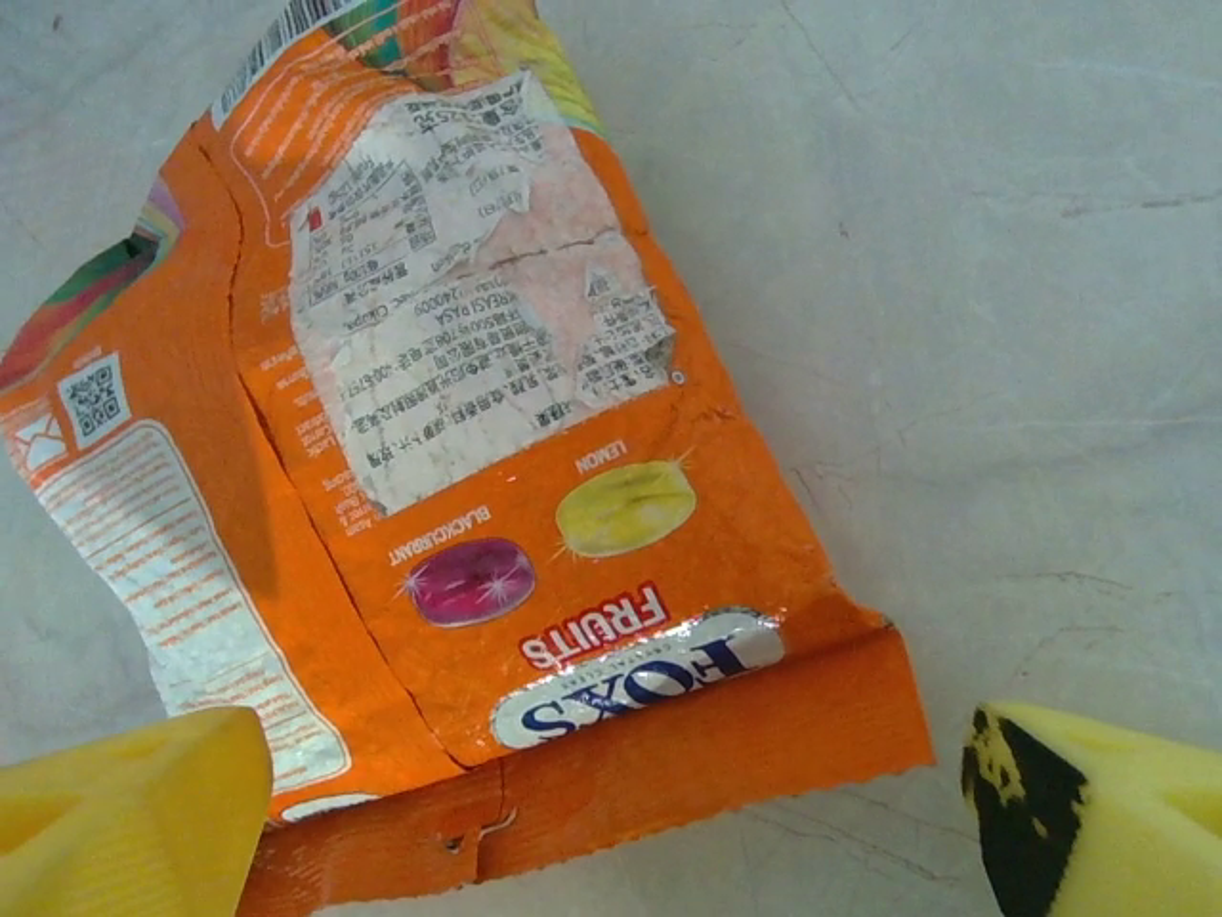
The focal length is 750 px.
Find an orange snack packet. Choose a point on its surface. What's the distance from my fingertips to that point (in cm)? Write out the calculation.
Where the fingertips would meet: at (614, 744), depth ~ 9.3 cm
Orange snack packet: at (388, 428), depth ~ 10.1 cm
Ahead = object depth - fingertip depth = 10.1 - 9.3 = 0.8 cm
Right of the fingertips ~ -3.0 cm
Down from the fingertips ~ -3.9 cm
Total distance = sqrt(ahead**2 + right**2 + down**2) = sqrt(0.8**2 + (-3.0)**2 + (-3.9)**2) = 5.0 cm
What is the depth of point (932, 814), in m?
0.103
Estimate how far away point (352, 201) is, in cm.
10.9
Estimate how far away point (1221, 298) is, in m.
0.099
